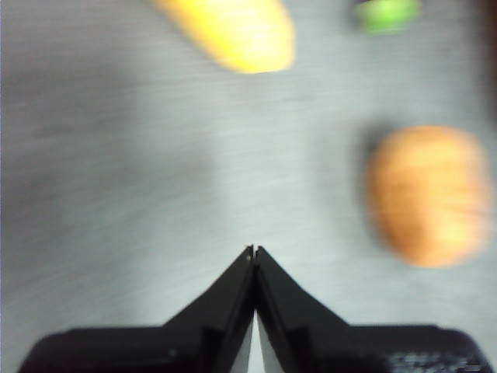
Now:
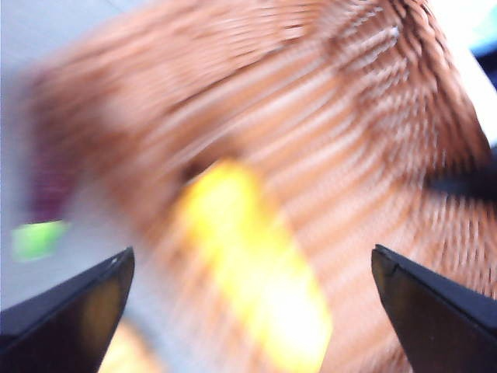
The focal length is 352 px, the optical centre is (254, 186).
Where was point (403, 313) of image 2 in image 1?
on the gripper
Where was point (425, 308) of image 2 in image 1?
on the gripper
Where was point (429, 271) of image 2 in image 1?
on the gripper
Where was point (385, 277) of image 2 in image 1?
on the gripper
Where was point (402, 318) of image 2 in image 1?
on the gripper
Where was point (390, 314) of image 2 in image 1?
on the gripper
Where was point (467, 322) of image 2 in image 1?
on the gripper
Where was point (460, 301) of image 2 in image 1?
on the gripper
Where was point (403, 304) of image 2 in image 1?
on the gripper
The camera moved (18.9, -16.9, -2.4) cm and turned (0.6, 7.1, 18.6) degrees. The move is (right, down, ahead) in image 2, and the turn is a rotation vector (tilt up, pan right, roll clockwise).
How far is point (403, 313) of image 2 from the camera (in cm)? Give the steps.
Match in image 1: it moves with the camera, so can't triangulate
Estimated depth ~ 9.5 cm
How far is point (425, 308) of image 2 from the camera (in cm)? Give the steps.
Match in image 1: it moves with the camera, so can't triangulate
Estimated depth ~ 8.5 cm
